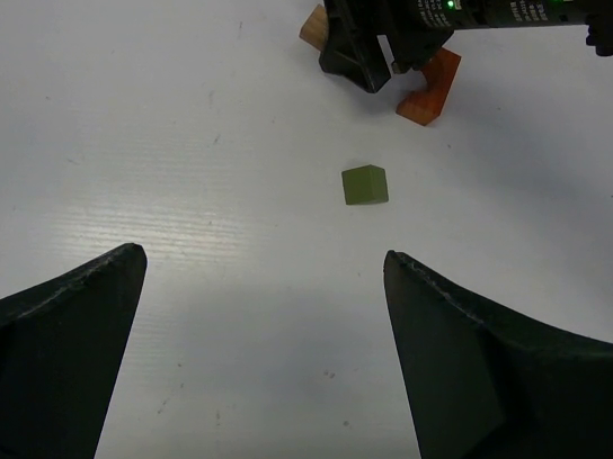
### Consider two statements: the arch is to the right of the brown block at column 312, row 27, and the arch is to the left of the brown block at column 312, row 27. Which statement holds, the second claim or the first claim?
The first claim.

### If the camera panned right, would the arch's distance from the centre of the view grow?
No.

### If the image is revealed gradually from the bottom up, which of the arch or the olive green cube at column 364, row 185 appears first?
The olive green cube.

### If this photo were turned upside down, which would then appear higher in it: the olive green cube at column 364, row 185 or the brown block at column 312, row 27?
The olive green cube.

